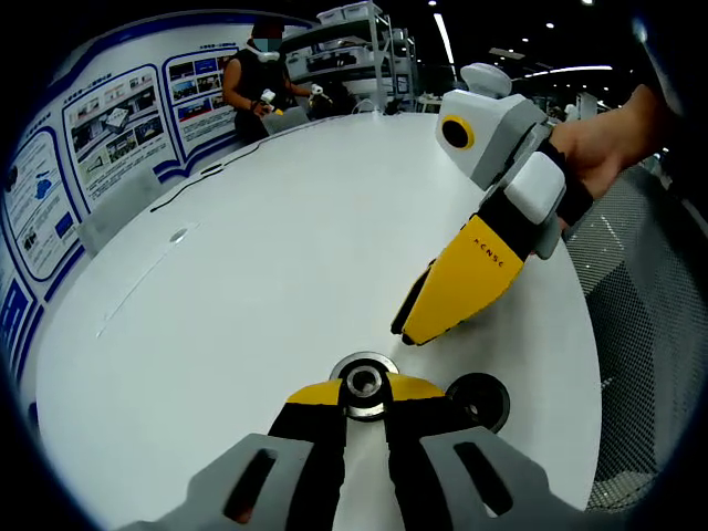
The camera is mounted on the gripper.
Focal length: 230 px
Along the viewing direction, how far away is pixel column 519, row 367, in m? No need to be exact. 0.13 meters.
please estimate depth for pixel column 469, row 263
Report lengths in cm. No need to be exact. 9 centimeters.
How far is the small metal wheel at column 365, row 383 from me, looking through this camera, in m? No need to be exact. 0.12 meters.
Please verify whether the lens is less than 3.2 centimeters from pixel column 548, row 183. No.
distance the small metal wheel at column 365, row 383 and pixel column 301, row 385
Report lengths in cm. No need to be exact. 5 centimeters.
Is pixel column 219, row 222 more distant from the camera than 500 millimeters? No.
